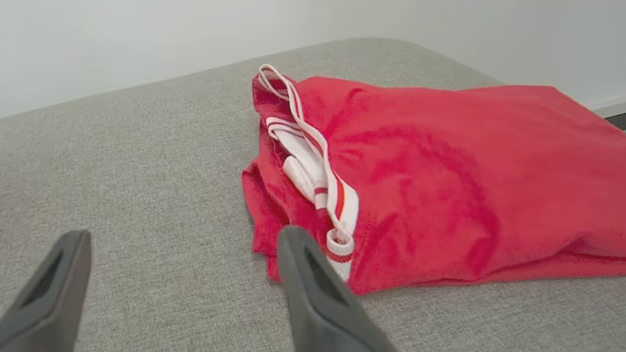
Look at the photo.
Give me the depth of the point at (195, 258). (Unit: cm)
22.6
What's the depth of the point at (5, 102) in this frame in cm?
54.7
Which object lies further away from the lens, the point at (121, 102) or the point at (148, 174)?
point at (121, 102)
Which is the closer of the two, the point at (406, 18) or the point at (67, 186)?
point at (67, 186)
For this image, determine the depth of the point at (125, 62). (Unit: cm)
58.8
